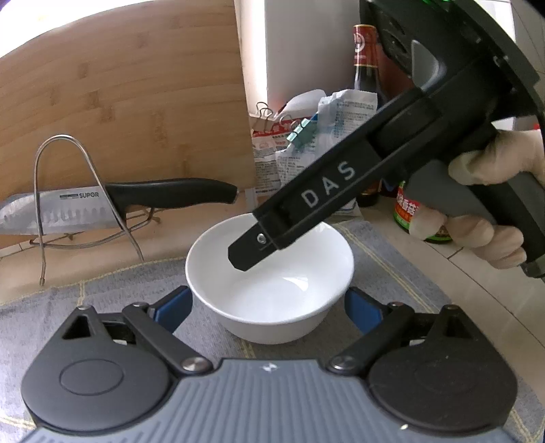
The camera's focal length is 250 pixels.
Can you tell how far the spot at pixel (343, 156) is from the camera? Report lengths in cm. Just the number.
8

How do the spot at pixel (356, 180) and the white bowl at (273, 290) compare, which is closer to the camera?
spot at pixel (356, 180)

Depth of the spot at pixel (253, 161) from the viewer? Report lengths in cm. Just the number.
27

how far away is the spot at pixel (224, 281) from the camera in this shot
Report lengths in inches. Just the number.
7

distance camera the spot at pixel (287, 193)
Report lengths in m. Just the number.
0.09

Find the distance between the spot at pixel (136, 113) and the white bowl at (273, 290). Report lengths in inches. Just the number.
9

